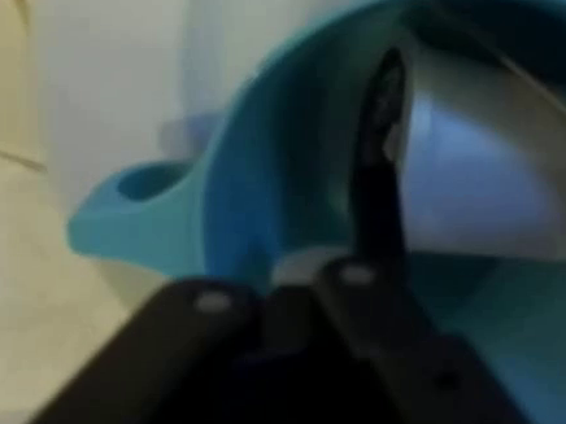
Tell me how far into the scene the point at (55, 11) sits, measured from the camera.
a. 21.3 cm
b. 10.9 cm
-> a
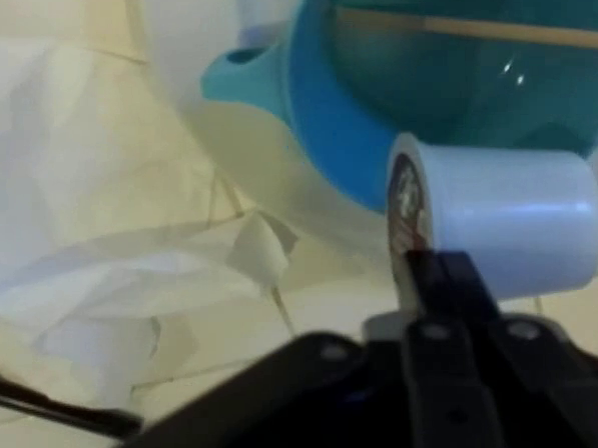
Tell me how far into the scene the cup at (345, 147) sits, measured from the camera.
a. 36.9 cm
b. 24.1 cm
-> b
